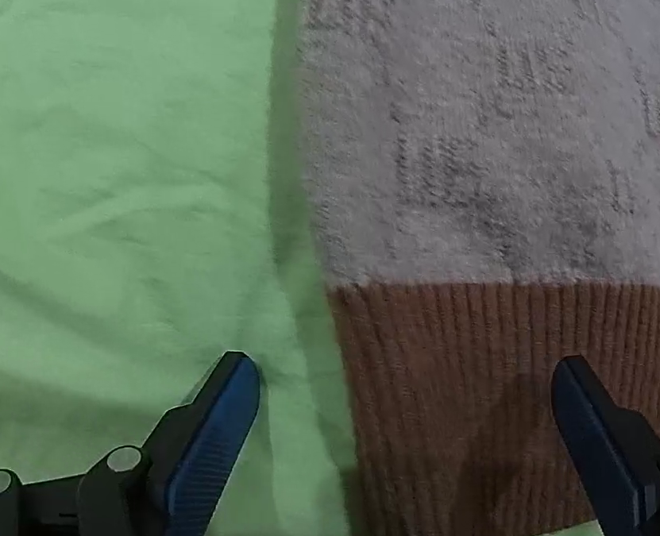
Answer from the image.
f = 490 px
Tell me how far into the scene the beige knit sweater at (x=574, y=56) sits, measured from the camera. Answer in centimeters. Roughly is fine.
roughly 15 centimetres
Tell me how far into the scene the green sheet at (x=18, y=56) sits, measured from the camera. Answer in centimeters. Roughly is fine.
roughly 13 centimetres
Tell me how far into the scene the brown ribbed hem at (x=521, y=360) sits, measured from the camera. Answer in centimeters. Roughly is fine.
roughly 14 centimetres
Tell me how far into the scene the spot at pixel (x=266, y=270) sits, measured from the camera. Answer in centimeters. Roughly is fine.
roughly 14 centimetres
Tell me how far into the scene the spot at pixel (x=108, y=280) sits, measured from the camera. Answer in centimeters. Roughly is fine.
roughly 13 centimetres
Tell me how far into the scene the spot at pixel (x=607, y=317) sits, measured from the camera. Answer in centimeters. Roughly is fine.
roughly 15 centimetres
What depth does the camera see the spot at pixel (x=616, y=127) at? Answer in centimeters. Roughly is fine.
roughly 16 centimetres
